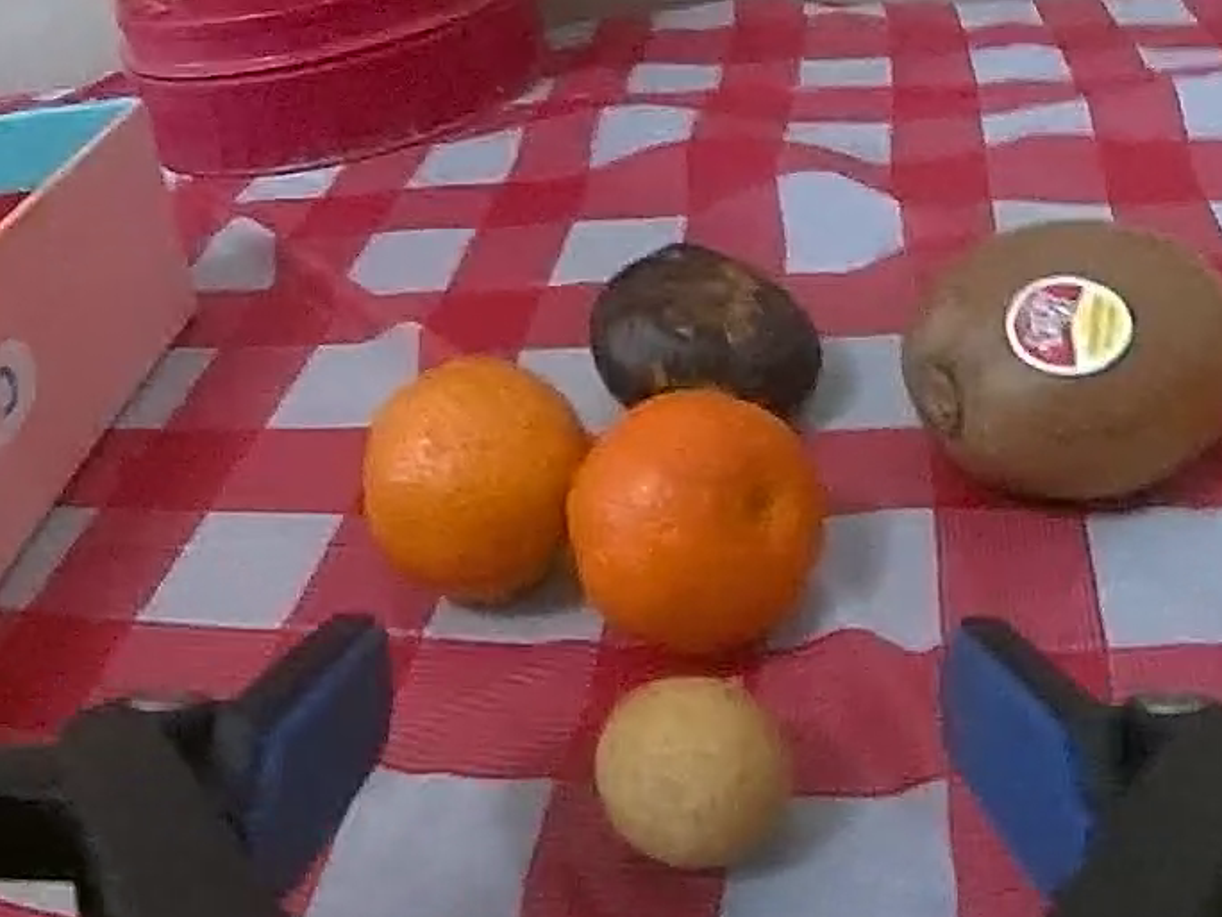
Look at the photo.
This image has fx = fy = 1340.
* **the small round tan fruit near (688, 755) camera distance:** 153mm
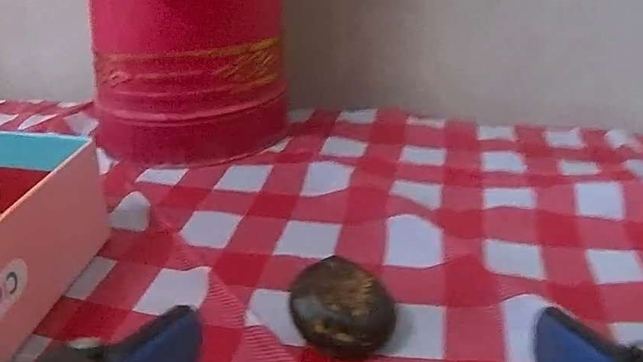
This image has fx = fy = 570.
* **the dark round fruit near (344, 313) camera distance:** 207mm
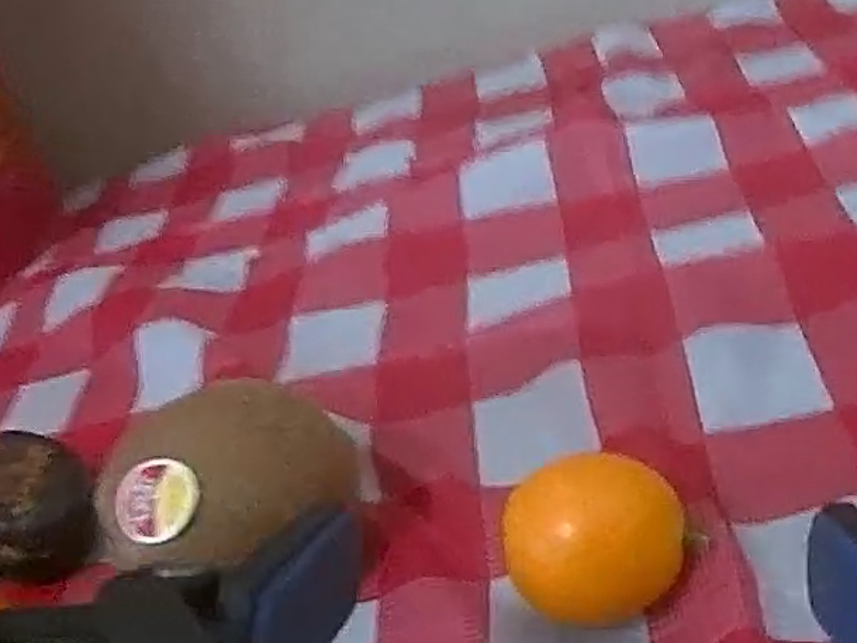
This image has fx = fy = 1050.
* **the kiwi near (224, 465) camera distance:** 193mm
